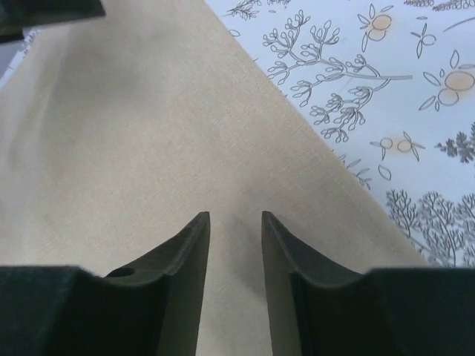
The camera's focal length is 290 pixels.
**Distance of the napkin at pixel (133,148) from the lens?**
About 239 millimetres.

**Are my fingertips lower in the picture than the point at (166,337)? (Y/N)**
N.

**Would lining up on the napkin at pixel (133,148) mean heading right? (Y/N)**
N.

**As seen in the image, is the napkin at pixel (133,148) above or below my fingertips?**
Above.

